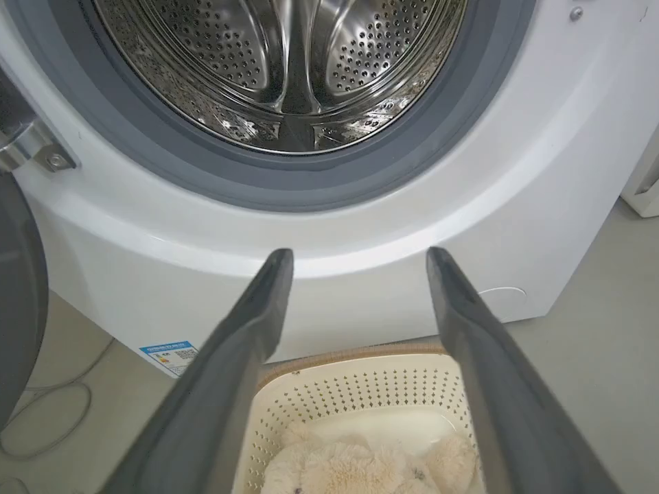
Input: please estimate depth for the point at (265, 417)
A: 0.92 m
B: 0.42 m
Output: B: 0.42 m
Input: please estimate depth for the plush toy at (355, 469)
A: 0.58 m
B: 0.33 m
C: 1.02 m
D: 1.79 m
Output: B: 0.33 m
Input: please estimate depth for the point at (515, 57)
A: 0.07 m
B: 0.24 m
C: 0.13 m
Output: B: 0.24 m
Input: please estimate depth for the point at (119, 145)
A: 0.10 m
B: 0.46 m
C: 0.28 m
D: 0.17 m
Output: C: 0.28 m
